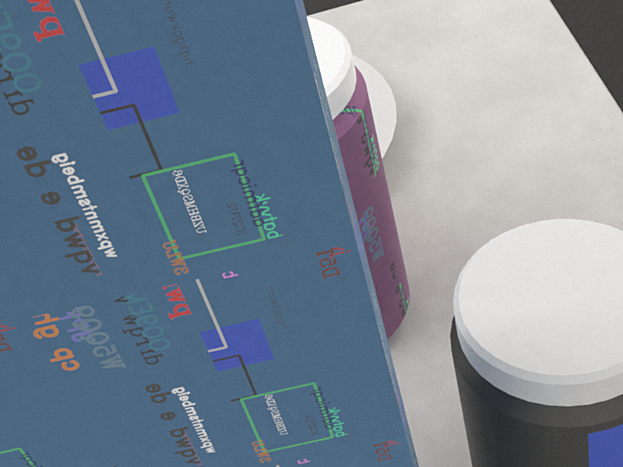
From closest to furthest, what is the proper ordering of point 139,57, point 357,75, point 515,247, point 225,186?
point 139,57
point 225,186
point 515,247
point 357,75

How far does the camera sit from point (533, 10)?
629mm

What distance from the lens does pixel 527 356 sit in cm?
30.7

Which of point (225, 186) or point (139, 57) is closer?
point (139, 57)

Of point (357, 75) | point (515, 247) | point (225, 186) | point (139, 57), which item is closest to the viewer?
point (139, 57)

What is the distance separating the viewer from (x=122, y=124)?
181 millimetres

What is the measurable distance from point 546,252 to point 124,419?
0.16 metres

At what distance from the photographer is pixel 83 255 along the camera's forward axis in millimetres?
202

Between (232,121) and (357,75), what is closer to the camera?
(232,121)

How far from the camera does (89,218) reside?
0.640 feet

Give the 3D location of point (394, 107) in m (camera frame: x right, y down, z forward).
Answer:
(0.046, -0.069, 0.559)

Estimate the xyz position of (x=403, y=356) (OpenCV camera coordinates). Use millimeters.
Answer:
(42, 56, 464)

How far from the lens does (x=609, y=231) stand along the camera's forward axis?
1.098ft

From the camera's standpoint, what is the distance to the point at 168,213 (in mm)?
197

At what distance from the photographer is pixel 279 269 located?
8.30 inches

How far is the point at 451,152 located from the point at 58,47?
403 mm

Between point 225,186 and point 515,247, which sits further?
point 515,247

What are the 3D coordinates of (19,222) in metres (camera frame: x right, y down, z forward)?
(-0.056, -0.002, 0.194)

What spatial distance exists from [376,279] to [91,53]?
280 millimetres

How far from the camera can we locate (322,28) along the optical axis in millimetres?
398

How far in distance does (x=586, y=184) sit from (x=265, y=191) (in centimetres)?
35.3

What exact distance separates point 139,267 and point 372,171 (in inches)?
8.40

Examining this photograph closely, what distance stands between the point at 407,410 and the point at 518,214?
0.416 feet
